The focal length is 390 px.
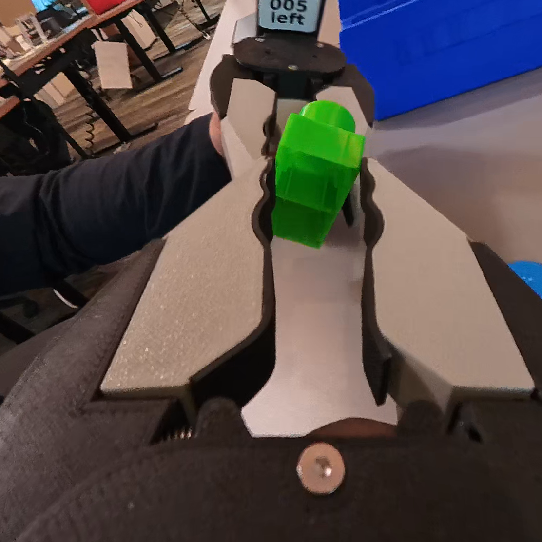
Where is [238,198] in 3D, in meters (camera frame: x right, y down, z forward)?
(-0.008, -0.021, 0.109)

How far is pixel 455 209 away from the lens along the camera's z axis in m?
0.256

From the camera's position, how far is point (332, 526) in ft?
0.166

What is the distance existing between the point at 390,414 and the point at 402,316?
14.7 centimetres

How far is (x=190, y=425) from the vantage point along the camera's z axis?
0.242 ft

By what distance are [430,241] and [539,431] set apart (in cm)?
4.4

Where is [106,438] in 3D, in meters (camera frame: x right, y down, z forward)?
(-0.022, 0.023, 0.065)

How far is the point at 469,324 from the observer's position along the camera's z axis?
0.237 feet

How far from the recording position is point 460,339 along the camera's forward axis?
70mm

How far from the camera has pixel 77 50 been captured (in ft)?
7.655

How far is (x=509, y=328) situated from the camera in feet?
0.232

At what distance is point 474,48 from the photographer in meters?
0.290

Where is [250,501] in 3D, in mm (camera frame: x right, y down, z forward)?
(-2, 26, 53)

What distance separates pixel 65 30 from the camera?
2431 mm
